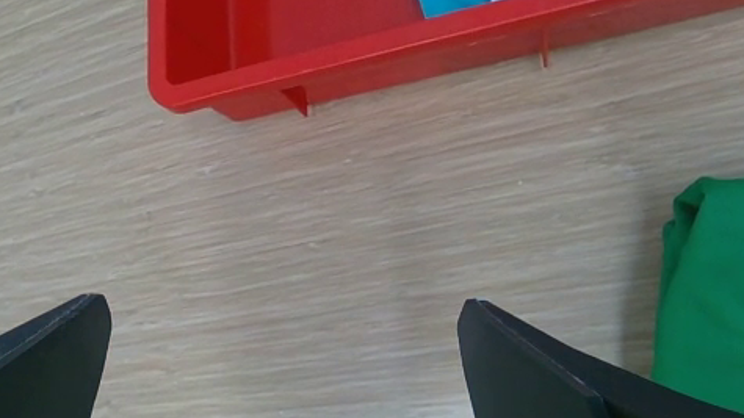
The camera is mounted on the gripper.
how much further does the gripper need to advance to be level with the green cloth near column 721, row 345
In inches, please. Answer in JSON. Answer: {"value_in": 1.8}
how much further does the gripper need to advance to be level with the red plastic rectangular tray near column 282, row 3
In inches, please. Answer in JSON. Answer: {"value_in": 12.6}
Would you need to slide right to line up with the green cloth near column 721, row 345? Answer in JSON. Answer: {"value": true}
